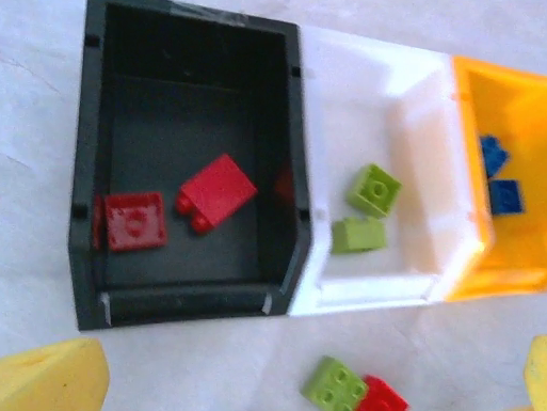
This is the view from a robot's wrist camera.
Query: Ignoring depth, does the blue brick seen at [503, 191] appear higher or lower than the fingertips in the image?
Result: higher
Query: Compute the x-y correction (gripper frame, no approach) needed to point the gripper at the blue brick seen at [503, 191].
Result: right 6.8 inches, down 3.3 inches
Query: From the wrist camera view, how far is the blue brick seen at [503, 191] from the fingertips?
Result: roughly 13.1 inches
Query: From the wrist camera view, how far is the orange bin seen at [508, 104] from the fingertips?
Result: roughly 13.7 inches
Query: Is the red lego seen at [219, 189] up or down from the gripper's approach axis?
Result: down
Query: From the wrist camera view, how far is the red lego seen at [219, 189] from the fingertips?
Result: roughly 7.4 inches
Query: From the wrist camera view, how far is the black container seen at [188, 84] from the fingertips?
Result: roughly 10.3 inches
